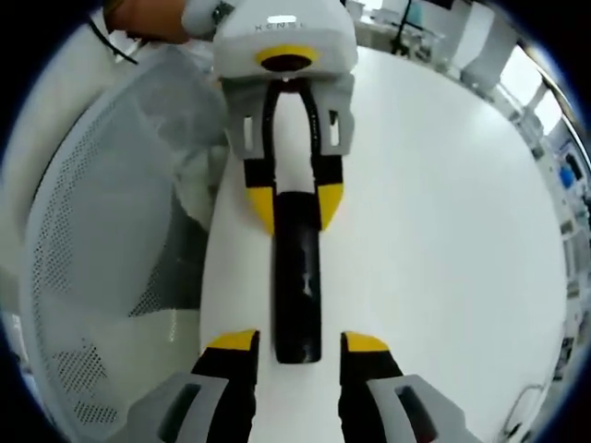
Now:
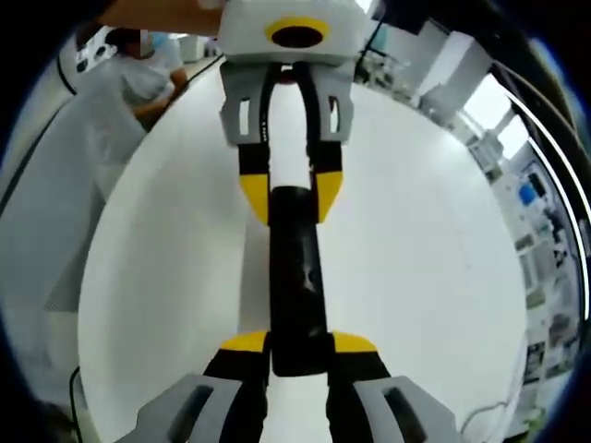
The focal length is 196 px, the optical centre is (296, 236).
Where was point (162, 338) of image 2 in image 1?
hidden
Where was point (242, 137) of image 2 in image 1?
moved
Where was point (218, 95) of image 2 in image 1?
hidden
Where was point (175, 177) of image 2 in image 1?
hidden
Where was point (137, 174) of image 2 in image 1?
hidden
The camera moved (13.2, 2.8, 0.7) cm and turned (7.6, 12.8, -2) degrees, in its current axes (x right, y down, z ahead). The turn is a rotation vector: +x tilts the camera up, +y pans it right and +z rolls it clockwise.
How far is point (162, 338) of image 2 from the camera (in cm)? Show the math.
In image 1: hidden, so can't triangulate
Depth: about 13.2 cm
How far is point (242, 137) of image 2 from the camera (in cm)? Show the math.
In image 1: it moved, so can't triangulate
Depth: about 11.8 cm
